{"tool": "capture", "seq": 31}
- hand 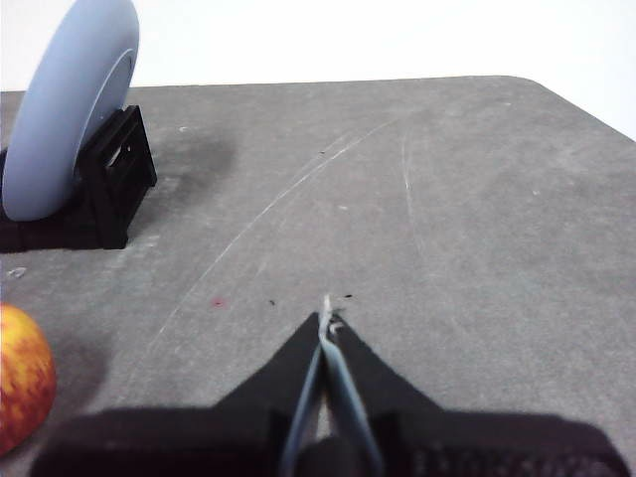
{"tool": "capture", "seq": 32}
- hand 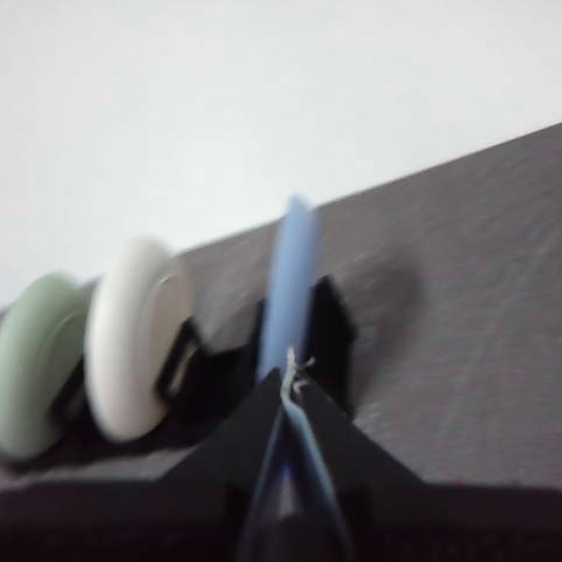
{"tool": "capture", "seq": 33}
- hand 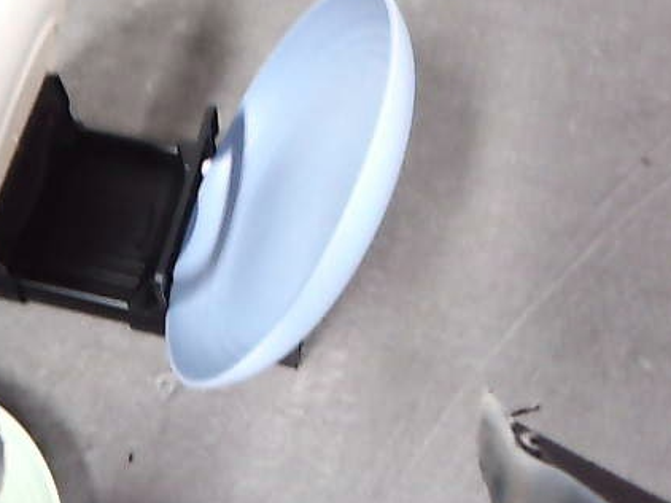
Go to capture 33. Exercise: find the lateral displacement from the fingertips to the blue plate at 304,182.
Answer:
2.9 cm to the right
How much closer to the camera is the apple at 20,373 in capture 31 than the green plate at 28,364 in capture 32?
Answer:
28.5 cm
